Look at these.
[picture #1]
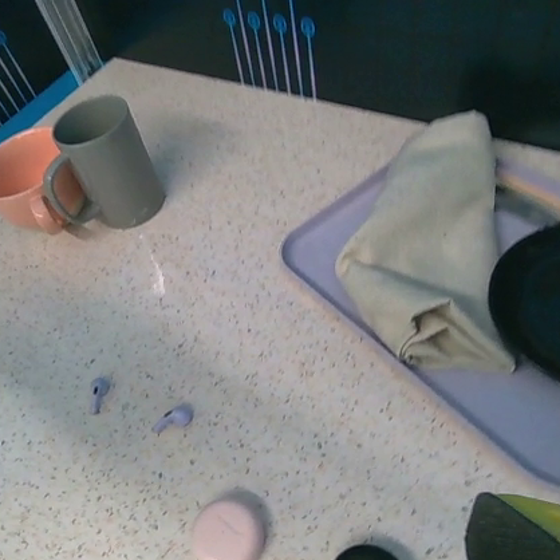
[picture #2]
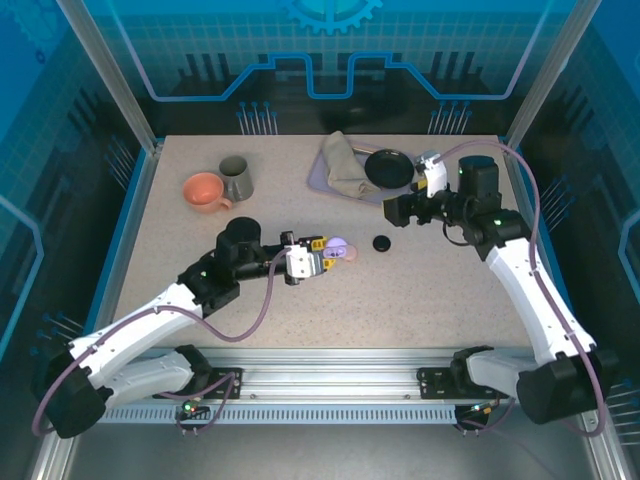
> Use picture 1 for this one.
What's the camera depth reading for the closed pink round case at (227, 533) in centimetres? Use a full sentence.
From where the picture was taken, the closed pink round case at (227, 533) is about 34.8 centimetres away.
